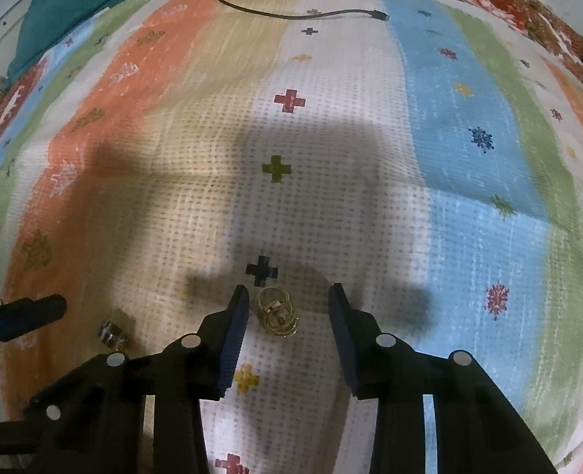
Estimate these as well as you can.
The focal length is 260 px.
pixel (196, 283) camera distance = 12.8 cm
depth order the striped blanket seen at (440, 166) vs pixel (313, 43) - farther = pixel (313, 43)
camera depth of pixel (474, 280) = 11.5 cm
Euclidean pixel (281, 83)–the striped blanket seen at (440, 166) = 12.2 cm
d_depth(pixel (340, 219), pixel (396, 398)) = 7.5 cm
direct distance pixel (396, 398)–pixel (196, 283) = 10.8 cm
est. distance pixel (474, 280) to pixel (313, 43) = 21.8 cm
